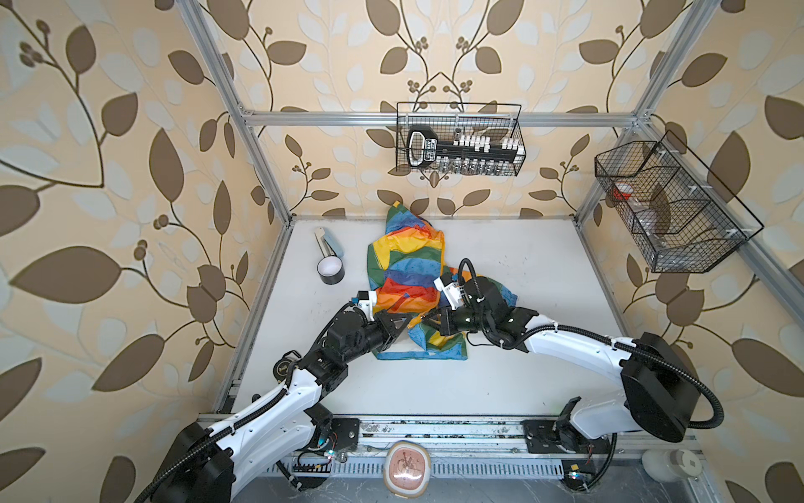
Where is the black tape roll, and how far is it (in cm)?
(330, 269), 107.7 cm
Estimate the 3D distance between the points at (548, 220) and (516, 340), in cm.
76.9
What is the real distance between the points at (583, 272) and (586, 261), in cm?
6.0
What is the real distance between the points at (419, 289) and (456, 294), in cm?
24.1
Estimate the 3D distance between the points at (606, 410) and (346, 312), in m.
0.51
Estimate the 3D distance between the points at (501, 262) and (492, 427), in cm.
52.6
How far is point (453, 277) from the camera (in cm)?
75.8
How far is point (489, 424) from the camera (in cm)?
78.1
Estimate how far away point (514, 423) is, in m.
0.79
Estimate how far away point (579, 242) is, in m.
1.16
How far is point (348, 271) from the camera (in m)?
1.08
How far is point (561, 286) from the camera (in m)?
1.03
